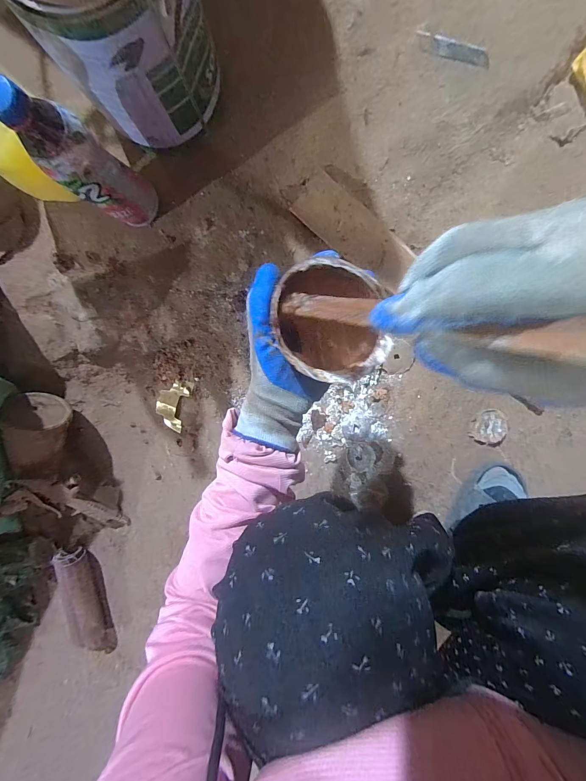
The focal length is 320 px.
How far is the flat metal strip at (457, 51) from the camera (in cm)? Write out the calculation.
Opposite edges: (418, 39), (489, 61)
Physical span ≈ 10.1 cm
Span in pixels = √((489 - 418)² + (61 - 39)²) = 74 px
Distance from the camera = focal length · physical span / span in pixels = 320 · 10.1 / 74 = 43.7 cm
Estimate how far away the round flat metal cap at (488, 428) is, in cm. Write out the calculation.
Opposite edges: (470, 428), (508, 428)
Physical span ≈ 6.2 cm
Span in pixels = 508 - 470 = 38 px
Distance from the camera = focal length · physical span / span in pixels = 320 · 6.2 / 38 = 52.2 cm
